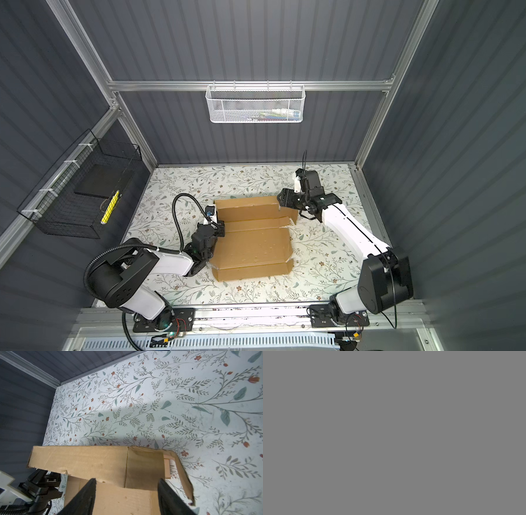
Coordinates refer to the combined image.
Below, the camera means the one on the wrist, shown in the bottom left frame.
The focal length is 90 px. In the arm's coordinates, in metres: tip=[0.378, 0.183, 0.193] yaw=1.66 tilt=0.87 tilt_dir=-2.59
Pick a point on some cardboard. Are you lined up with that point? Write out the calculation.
Cardboard: pixel (85, 459)
Spot straight below the gripper: (131, 480)
Error right in the image ~ -0.079 m
Error up in the image ~ 0.022 m
Image right, in the arm's axes = (cos(yaw), sin(yaw)) = (cos(1.66), sin(1.66)) = (-0.089, 0.996)
Image up, in the arm's axes = (-sin(yaw), cos(yaw)) = (-0.996, -0.089)
Move = error right * image right + error up * image up = -0.079 * (-0.089, 0.996) + 0.022 * (-0.996, -0.089) = (-0.015, -0.081) m
Goal = tip + move = (0.378, 0.183) + (-0.015, -0.081) = (0.363, 0.102) m
Distance to move = sqrt((-0.015)**2 + (-0.081)**2) = 0.082 m
Lined up (within 0.02 m)? 0.082 >= 0.02, so no
